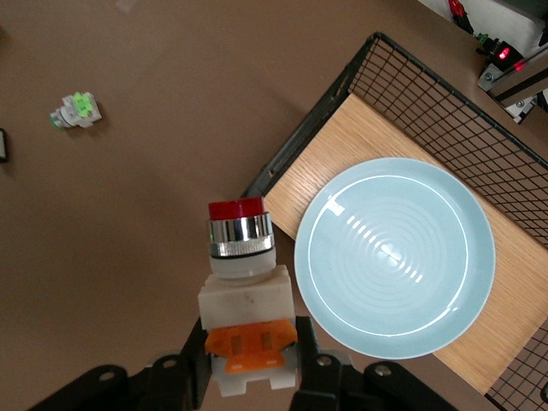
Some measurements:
What distance is the red button @ (246, 277) from the camera at?
A. 400 mm B. 130 mm C. 228 mm D. 700 mm
-> B
What distance is the plate @ (396, 258) from the camera at?
A. 663 mm B. 458 mm C. 959 mm D. 317 mm
-> D
What distance is the point at (391, 291) from the camera at?
A. 150 mm B. 664 mm C. 316 mm
-> C
What distance is the point at (193, 376) from the camera at?
A. 266 mm B. 56 mm C. 122 mm
-> C
What distance is the point at (45, 18) from the camera at?
A. 2961 mm B. 1624 mm C. 489 mm D. 891 mm
-> C
What distance is the point at (30, 57) from the camera at?
A. 488 mm B. 693 mm C. 983 mm D. 344 mm
-> A
So how far away from us is the point at (306, 181) in this picture?
A. 631 mm B. 322 mm
-> B
